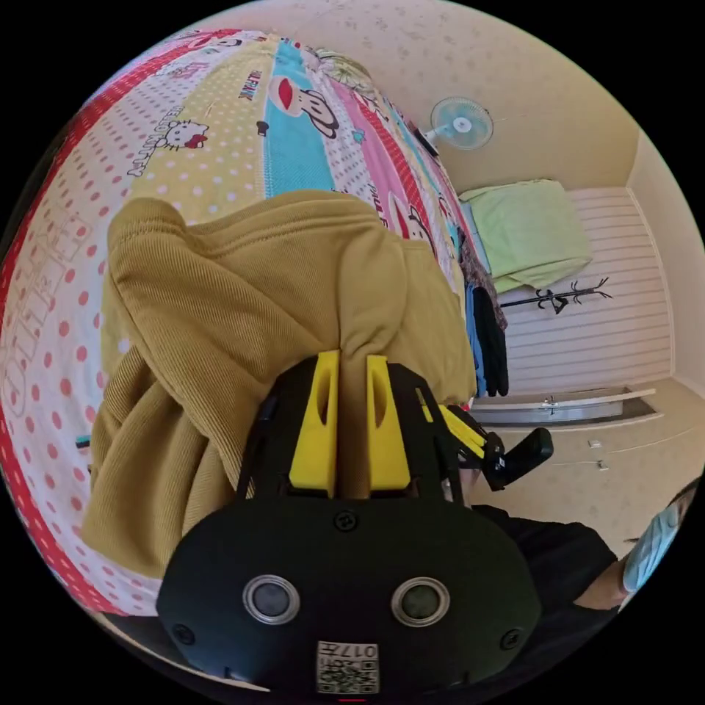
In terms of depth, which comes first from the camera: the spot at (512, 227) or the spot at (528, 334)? The spot at (512, 227)
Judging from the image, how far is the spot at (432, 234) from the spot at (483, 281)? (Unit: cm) 36.2 centimetres
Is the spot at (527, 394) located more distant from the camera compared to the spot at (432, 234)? Yes
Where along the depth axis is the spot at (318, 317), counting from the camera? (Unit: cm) 12.4 centimetres
